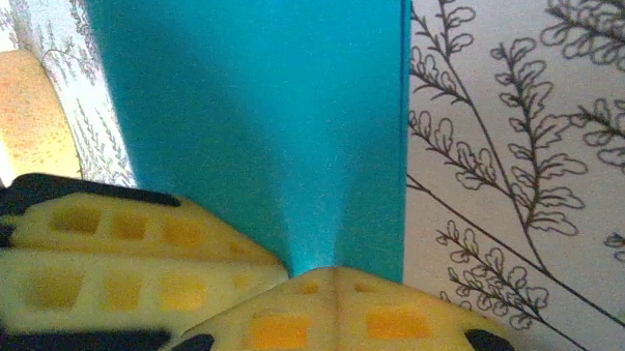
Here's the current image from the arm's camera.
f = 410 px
[request] In order to align with the sheet at (249,60), should the arm translate left or right?
[reply] left
[request] What's the forward offset of the sheet at (249,60) from the fingertips along the tool axis (meters)?
[reply] The sheet at (249,60): 0.019 m.
